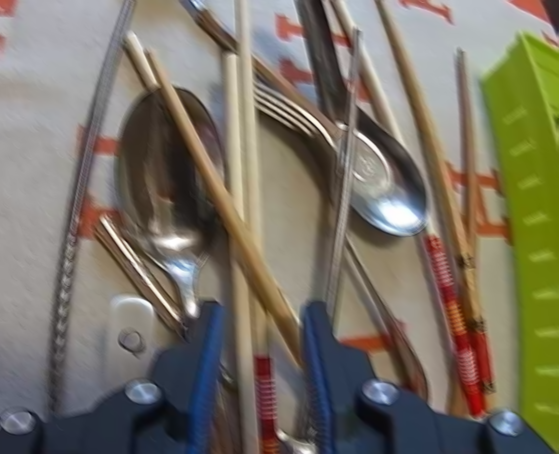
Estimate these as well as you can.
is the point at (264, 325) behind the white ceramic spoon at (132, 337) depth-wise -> Yes.
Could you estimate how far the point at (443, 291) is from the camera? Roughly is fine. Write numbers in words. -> Seventeen centimetres.
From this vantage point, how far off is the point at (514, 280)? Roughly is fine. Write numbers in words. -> Nineteen centimetres.
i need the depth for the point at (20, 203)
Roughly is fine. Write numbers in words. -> Twelve centimetres.
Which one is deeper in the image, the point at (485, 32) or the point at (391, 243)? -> The point at (485, 32).
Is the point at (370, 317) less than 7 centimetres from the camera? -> No.
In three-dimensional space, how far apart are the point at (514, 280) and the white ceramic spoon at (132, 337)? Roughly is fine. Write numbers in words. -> Eighteen centimetres.
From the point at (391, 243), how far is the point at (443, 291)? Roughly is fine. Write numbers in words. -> Three centimetres.
